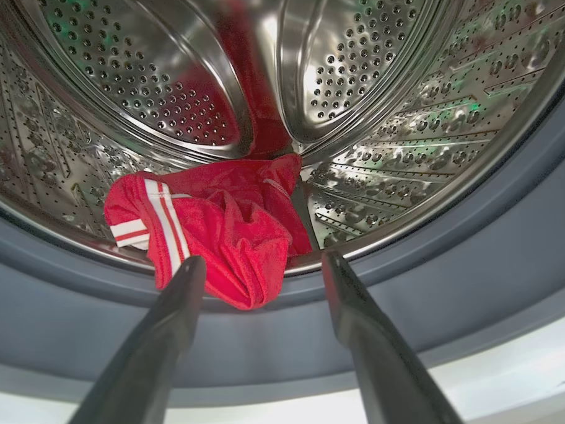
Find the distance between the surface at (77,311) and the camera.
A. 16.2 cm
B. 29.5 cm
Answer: A. 16.2 cm
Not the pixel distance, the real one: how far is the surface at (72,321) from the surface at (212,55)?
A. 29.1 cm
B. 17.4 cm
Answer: A. 29.1 cm
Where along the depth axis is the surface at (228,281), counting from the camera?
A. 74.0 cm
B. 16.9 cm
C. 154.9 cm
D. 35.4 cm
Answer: B. 16.9 cm
